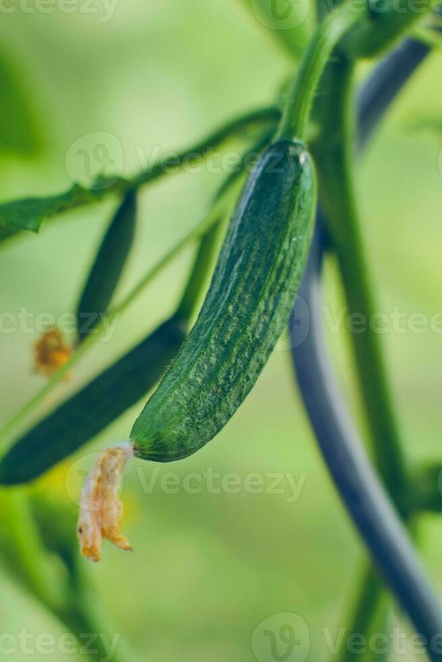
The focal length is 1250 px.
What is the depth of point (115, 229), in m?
0.496
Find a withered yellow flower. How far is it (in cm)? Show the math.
Position in the image: (103, 504)
Edge pixels: (92, 559), (115, 446)
Size in the image = √((115 − 92)² + (559 − 446)²) = 115 px
Physical size ≈ 3.6 cm
Depth = focal length × physical size ÷ size in the image = 1250 × 3.6 ÷ 115 = 39.1 cm
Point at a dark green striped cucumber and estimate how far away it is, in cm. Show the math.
Position in the image: (236, 308)
Edge pixels: (168, 459), (306, 151)
Size in the image = √((306 − 168)² + (459 − 151)²) = 338 px
Physical size ≈ 11.1 cm
Depth = focal length × physical size ÷ size in the image = 1250 × 11.1 ÷ 338 = 41.1 cm
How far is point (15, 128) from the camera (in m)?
0.620
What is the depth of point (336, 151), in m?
0.486
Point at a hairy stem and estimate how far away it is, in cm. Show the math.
Position in the image: (312, 72)
Edge pixels: (282, 138), (345, 6)
Size in the image = √((345 − 282)² + (138 − 6)²) = 146 px
Physical size ≈ 5.0 cm
Depth = focal length × physical size ÷ size in the image = 1250 × 5.0 ÷ 146 = 42.8 cm
